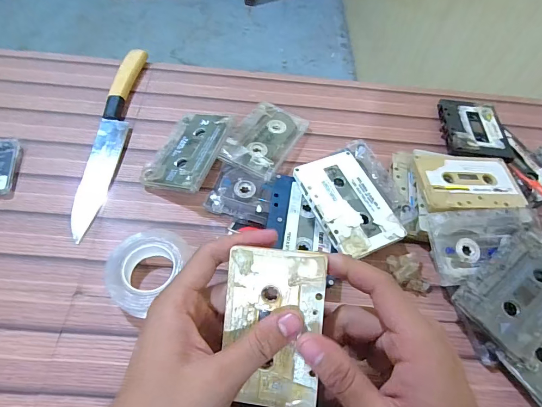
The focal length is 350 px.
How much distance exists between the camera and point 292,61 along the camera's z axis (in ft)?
5.526

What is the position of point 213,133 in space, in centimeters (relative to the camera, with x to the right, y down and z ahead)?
(-5.9, -7.2, 36.0)

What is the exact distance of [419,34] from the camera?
3.448ft

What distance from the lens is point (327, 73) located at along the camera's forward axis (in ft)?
5.529

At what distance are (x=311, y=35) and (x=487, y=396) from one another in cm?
185.8

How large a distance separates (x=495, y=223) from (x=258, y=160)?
225mm

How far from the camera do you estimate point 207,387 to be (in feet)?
0.626

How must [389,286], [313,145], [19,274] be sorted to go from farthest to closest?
[313,145], [19,274], [389,286]

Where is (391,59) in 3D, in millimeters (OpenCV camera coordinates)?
(435, -522, 1275)

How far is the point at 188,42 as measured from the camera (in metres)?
1.689

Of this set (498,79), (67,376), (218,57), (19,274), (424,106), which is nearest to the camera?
(67,376)

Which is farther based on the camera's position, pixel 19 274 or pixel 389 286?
pixel 19 274

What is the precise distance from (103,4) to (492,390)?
2.272m

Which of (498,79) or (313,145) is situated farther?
(498,79)

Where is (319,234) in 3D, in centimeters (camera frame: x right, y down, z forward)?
(4.3, 2.8, 31.3)

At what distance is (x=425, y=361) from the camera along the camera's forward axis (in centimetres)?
18.7

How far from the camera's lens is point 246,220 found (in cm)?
32.9

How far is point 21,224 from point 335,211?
0.294m

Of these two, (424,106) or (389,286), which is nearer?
(389,286)

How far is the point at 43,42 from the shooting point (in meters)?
1.621

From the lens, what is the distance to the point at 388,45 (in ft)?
4.285

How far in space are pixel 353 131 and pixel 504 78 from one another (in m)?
0.439

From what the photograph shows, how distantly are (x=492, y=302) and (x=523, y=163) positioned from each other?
0.642 feet
